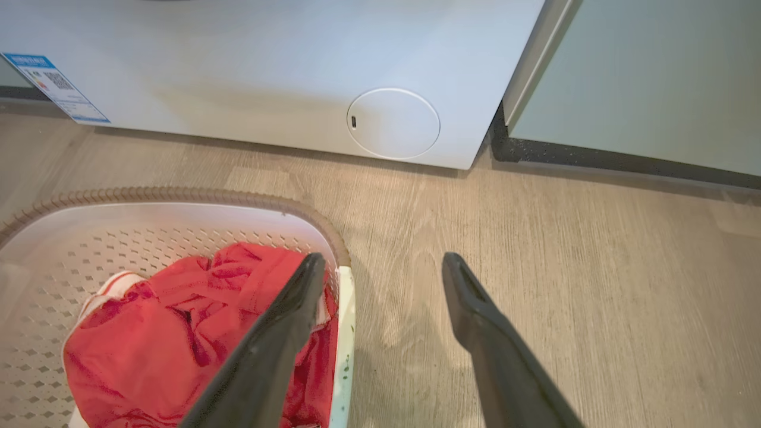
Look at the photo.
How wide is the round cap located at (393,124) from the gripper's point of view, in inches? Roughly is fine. Approx. 4 in.
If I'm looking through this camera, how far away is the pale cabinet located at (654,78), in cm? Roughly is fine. Approx. 26 cm.
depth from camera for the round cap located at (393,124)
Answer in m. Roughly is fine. Approx. 0.35 m.
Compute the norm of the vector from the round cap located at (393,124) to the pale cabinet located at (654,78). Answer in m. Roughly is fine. Approx. 0.26 m.
